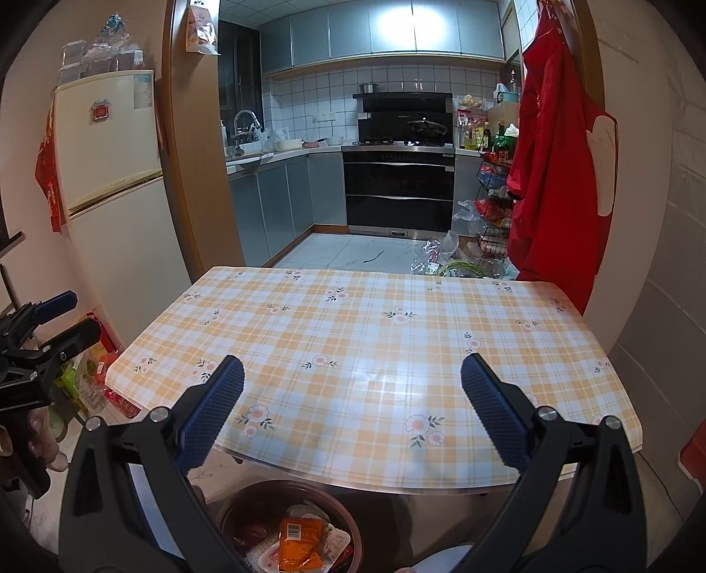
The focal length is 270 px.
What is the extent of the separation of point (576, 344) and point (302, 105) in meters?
2.995

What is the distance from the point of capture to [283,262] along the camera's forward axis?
2.002m

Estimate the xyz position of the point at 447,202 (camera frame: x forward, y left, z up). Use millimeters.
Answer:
(2014, -748, 633)

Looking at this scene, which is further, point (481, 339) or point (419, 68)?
point (419, 68)

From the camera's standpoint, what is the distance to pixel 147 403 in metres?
0.393

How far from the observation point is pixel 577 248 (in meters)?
0.563

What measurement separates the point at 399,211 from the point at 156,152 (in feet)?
6.012

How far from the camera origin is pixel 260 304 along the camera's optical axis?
2.267ft

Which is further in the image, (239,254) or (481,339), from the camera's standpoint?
(239,254)

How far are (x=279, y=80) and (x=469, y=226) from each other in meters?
2.449

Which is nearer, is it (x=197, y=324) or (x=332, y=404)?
(x=332, y=404)

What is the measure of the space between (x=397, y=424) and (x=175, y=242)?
3.760 ft

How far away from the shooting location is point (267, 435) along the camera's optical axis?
37.0 cm

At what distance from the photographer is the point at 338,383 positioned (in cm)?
46.6

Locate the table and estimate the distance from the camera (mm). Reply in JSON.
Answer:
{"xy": [353, 326], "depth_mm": 602}

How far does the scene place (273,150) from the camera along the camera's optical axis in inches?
85.17

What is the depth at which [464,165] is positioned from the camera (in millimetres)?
1785

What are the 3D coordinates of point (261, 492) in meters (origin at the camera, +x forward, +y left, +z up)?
(0.374, 0.173, -0.394)

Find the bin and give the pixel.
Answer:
(291,525)
